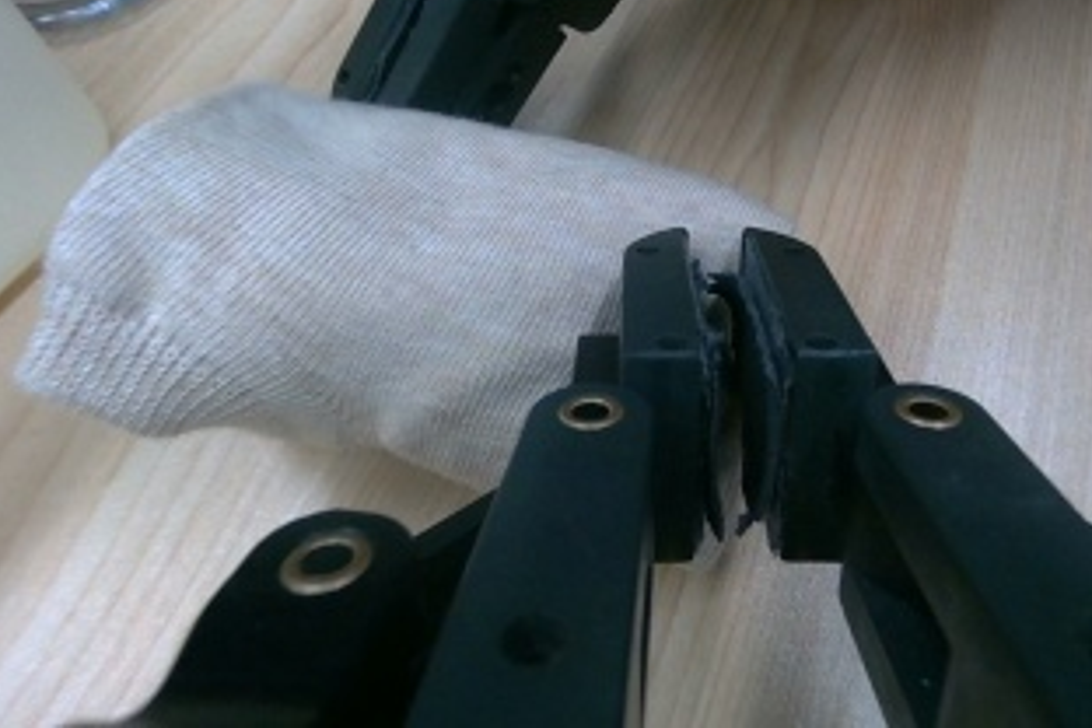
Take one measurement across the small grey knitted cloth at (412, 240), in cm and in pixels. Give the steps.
True size ≈ 4.6 cm
Edge pixels: (376, 446), (435, 115)
Size in pixels = √((435 − 376)² + (446 − 115)²) = 336 px
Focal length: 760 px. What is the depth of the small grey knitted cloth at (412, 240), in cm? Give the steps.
Depth = focal length × true size / size in pixels = 760 × 4.6 / 336 = 10.4 cm
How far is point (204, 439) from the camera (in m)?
0.126
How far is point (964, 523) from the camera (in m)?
0.057
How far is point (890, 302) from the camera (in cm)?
13.6
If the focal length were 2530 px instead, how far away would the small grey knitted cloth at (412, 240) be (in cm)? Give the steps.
Depth = focal length × true size / size in pixels = 2530 × 4.6 / 336 = 34.6 cm
